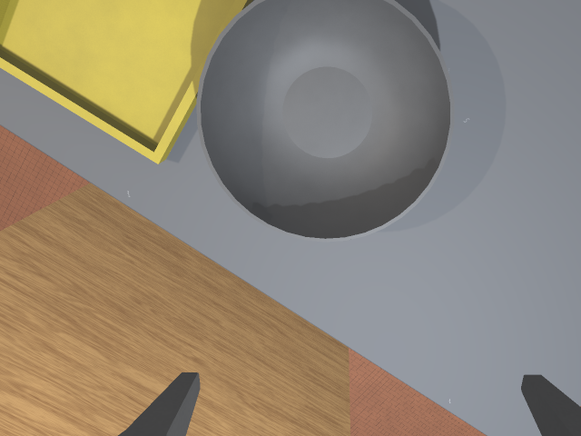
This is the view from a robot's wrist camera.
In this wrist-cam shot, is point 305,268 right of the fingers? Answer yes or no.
no

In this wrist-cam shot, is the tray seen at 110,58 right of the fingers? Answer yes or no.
no

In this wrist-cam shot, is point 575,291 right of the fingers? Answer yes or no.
yes

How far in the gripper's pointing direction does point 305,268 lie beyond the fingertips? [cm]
Around 29.3 cm forward.

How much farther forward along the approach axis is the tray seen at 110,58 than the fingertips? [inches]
11.6 in along the approach axis.

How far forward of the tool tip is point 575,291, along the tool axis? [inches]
11.2 in more.

